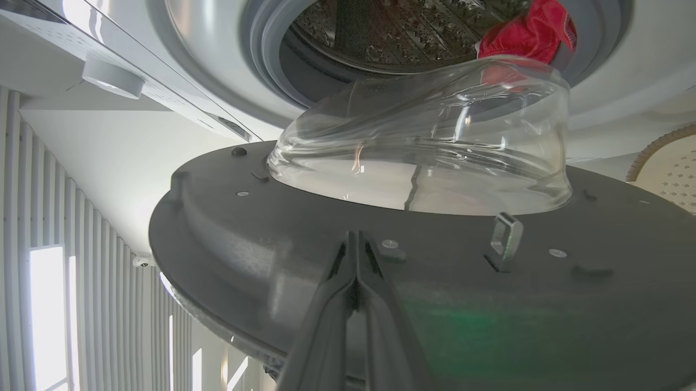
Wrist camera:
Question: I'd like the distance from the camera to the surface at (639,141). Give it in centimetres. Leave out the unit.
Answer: 39.0

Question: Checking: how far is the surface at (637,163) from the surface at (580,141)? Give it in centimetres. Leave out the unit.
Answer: 19.8

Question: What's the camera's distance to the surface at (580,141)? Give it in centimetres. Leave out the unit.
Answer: 42.2

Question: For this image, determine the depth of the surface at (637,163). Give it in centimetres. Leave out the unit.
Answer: 48.9

